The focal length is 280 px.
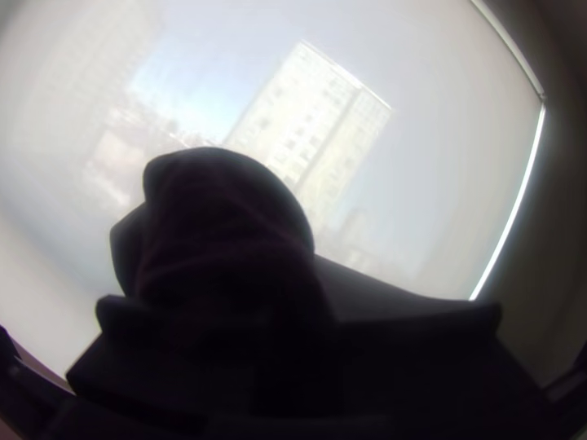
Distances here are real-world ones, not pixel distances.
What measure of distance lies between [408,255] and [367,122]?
29.1 cm

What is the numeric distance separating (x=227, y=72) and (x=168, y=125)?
13.7cm

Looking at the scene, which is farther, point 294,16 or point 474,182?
point 474,182

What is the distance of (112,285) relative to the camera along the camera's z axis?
446 mm

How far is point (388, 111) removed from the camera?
48.8 cm

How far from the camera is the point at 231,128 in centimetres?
44.6

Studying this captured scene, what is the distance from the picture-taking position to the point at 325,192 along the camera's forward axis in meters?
0.499

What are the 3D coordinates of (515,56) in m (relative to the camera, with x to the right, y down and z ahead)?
(0.664, -0.460, 0.523)

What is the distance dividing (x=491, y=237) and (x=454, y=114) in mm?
348

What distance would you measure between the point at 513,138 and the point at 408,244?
1.482ft

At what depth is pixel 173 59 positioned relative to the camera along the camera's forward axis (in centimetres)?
39.9

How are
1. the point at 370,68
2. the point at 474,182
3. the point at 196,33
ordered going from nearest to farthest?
1. the point at 196,33
2. the point at 370,68
3. the point at 474,182

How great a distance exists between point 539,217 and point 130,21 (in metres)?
1.126

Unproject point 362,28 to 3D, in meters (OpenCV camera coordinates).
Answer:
(0.135, -0.373, 0.443)

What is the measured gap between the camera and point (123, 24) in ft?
1.179

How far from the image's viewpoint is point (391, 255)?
554 mm

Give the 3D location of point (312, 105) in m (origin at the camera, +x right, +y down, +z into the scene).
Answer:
(0.033, -0.200, 0.462)

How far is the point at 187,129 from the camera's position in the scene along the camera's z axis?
0.431 metres

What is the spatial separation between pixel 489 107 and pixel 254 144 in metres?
0.586

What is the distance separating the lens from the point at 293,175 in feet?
1.580

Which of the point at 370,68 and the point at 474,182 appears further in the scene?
the point at 474,182

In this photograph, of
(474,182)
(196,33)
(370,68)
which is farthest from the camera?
(474,182)

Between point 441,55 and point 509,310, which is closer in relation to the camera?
point 441,55
